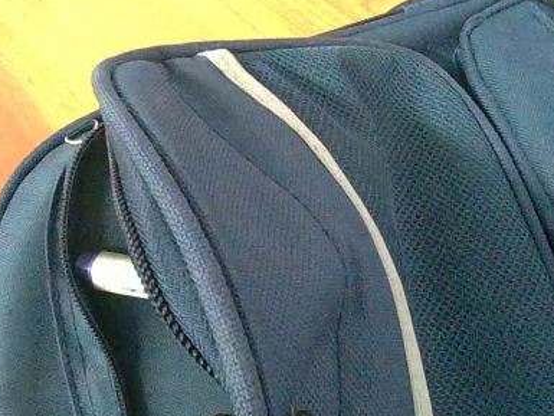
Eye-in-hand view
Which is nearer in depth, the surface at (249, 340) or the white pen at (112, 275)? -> the surface at (249, 340)
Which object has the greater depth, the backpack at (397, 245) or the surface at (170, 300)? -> the backpack at (397, 245)
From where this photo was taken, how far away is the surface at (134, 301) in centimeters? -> approx. 19.7 cm
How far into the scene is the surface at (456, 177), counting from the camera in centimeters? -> approx. 18.9 cm
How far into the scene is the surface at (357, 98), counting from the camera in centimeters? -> approx. 19.1 cm
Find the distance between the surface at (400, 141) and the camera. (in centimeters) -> approx. 19.2 cm
